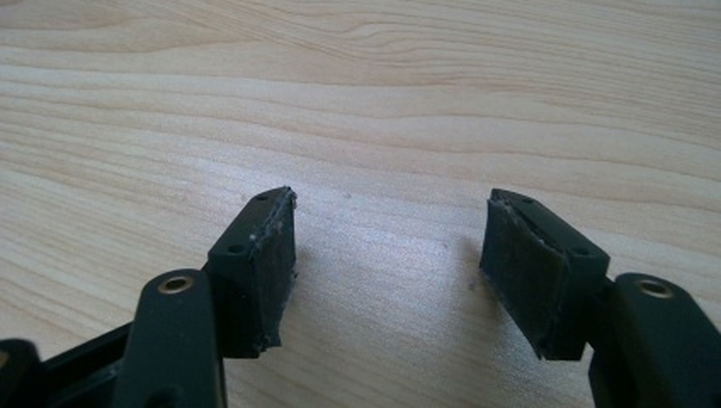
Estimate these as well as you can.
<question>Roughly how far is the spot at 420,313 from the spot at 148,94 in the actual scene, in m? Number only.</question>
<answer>0.127</answer>
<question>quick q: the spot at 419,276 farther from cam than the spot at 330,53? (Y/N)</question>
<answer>N</answer>
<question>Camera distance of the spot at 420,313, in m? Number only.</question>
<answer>0.101</answer>
